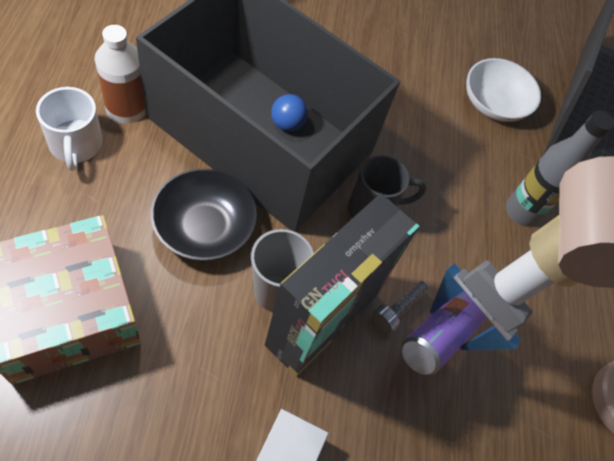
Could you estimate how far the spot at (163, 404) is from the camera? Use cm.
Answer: 80.3 cm
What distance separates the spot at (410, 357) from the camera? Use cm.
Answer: 77.5 cm
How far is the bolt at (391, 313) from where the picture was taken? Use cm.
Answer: 86.2 cm
